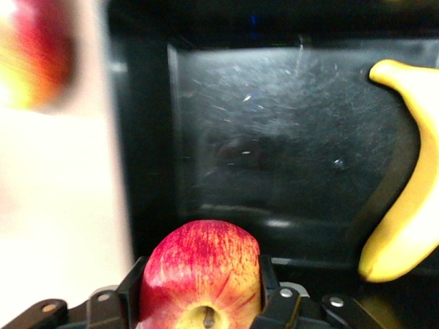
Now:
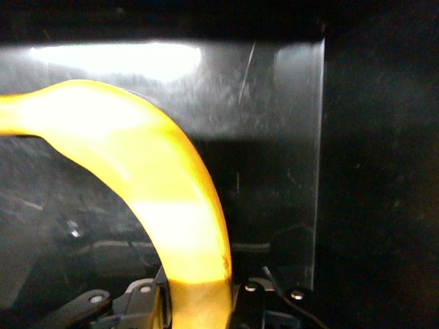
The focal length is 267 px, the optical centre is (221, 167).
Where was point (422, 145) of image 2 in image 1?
out of view
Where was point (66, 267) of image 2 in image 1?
[328, 189]
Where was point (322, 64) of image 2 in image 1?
out of view
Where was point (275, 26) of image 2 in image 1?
out of view
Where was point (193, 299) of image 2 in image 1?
out of view
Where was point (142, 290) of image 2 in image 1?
on the gripper
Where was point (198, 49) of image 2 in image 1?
out of view
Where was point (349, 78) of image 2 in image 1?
out of view
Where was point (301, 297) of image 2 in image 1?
on the gripper
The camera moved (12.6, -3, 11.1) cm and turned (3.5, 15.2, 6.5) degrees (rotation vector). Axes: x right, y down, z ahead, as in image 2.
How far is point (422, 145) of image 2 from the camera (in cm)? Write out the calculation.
In image 1: out of view, so can't triangulate
Depth ~ 10.1 cm
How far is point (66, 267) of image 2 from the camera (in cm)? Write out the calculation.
In image 1: (328, 189)
Lens distortion: small
Corrected for the turn = (328, 189) rotated by (-3.5, -15.2, -6.5) degrees = (255, 196)
Disparity in x = 255 - 66 = 189 px
Pixels from centre = 255 - 221 = 34 px
Depth = (focal length * move right - pixels from centre * move ahead) / disparity = (267 * 12.6 - 34 * 11.1) / 189 = (3364.2 - 377.4) / 189 = 2986.8 / 189 = 15.8 cm
